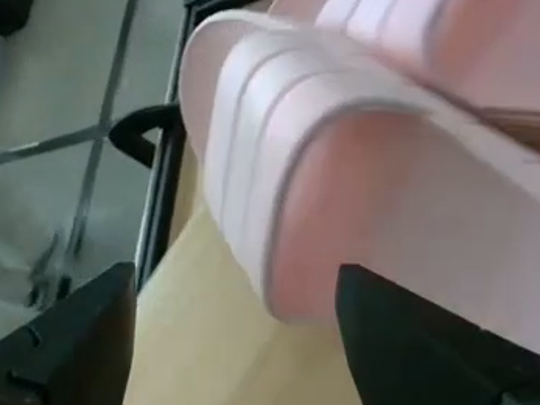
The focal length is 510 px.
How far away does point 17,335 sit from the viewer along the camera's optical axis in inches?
2.59

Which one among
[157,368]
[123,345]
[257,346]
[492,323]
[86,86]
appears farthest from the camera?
[86,86]

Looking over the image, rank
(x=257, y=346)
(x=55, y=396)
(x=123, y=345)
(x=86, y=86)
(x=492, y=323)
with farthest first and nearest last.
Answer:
(x=86, y=86)
(x=257, y=346)
(x=492, y=323)
(x=123, y=345)
(x=55, y=396)

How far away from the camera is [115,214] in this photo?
196.2cm

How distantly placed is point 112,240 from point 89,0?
1.576 metres

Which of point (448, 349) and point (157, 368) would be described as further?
point (157, 368)

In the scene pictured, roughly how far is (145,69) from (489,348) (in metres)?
2.303

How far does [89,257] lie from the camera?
76.87 inches

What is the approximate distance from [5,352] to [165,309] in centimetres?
22.8

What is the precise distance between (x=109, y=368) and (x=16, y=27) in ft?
11.629

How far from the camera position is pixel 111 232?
6.363 ft

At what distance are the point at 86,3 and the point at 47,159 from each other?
3.252 feet

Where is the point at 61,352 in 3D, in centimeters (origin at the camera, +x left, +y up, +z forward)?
(2.7, -1.9, 6.2)

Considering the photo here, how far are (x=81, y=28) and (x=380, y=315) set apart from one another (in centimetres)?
296.2

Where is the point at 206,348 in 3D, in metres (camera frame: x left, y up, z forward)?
(0.034, -0.076, 0.260)

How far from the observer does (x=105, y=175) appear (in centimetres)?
209.1

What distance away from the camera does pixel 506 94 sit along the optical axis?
20.1 centimetres

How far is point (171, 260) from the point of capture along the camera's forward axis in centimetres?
29.5

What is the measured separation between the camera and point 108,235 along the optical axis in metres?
1.943

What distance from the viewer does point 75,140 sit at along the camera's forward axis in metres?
2.315

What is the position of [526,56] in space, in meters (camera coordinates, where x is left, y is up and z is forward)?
(-0.094, 0.054, 0.201)

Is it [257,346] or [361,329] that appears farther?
[257,346]

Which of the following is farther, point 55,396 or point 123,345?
point 123,345
